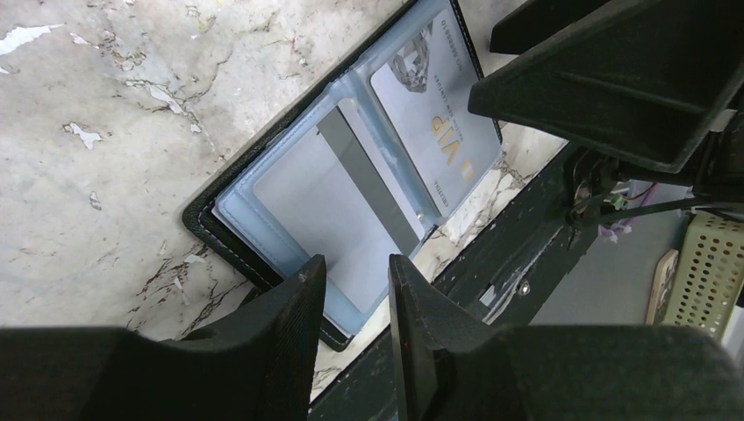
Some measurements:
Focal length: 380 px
[request] What's the fingertip-to-target distance if the target is the card holder at pixel (360, 171)? [mm] Return JSON.
[reply] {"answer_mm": 40}
